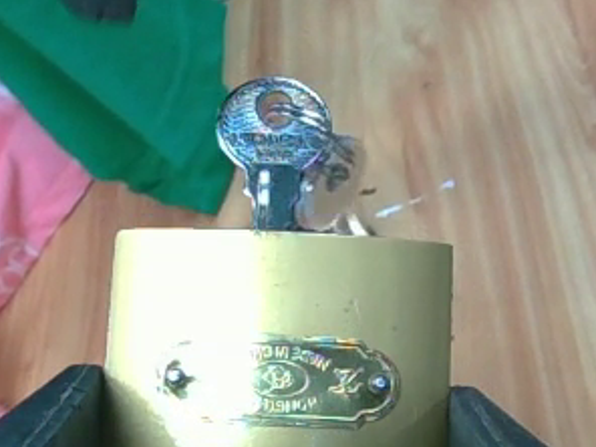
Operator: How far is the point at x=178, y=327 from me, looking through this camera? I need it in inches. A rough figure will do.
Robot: about 5 inches
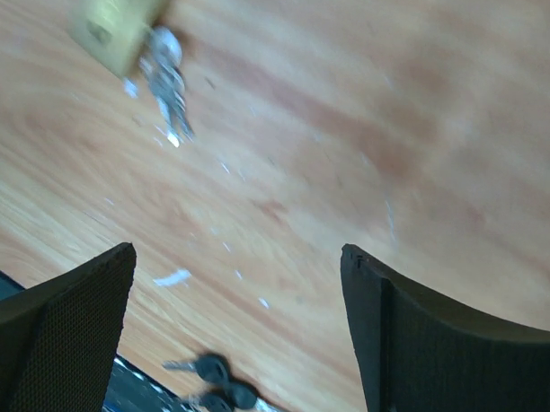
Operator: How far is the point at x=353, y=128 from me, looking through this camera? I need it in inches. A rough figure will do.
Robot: about 8 inches
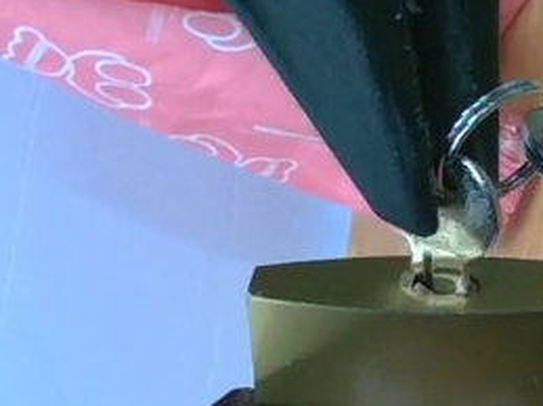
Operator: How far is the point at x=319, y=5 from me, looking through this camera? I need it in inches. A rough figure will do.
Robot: about 4 inches
